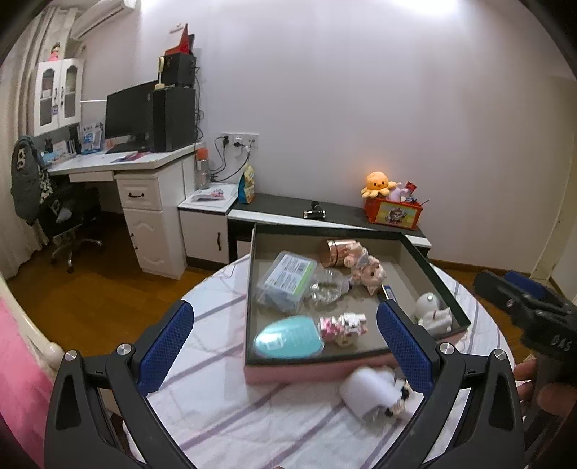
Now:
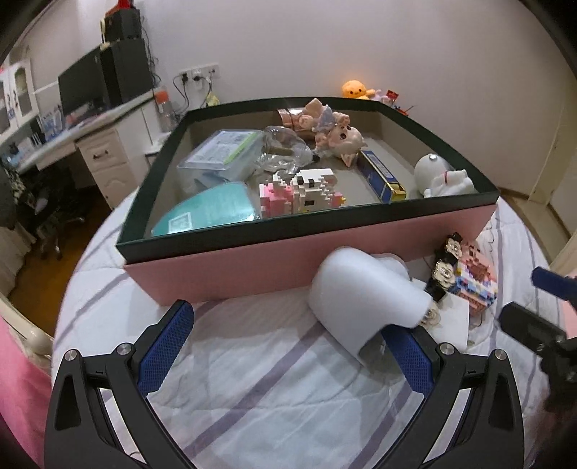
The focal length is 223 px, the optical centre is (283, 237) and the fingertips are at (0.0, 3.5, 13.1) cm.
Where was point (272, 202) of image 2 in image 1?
[328, 333]
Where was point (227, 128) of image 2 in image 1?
[288, 250]
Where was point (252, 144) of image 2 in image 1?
[310, 276]
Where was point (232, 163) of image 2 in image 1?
[299, 293]
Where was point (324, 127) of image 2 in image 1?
[360, 266]
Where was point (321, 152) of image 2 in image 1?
[354, 281]
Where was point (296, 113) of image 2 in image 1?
[340, 244]
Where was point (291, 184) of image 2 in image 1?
[340, 324]
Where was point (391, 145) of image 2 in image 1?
[404, 271]
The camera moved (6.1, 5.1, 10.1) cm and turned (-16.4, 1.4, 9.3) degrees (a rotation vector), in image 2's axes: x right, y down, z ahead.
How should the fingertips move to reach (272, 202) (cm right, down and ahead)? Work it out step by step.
Match in image 1: (328, 333)
Lens distortion: too large to triangulate
Depth ~ 14.2 cm
Right of the camera = (x - centre x) * depth / focal length = (272 - 283) * 14.2 / 223 = -0.7 cm
Down from the camera = (y - centre y) * depth / focal length = (202 - 237) * 14.2 / 223 = -2.2 cm
Offset = (right, down, depth) - fingertips = (-0.7, -2.2, 14.2) - (0.0, 3.5, 13.1) = (-0.7, -5.7, 1.1) cm
If I closed now, would that point be between the fingertips? no
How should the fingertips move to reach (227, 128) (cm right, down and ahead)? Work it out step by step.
Match in image 1: (288, 250)
Lens distortion: too large to triangulate
Depth ~ 26.3 cm
Right of the camera ~ -7.4 cm
Down from the camera ~ -14.3 cm
Offset = (right, down, depth) - fingertips = (-7.4, -14.3, 26.3) - (0.0, 3.5, 13.1) = (-7.4, -17.8, 13.2) cm
If I closed now, would that point be between the fingertips? no
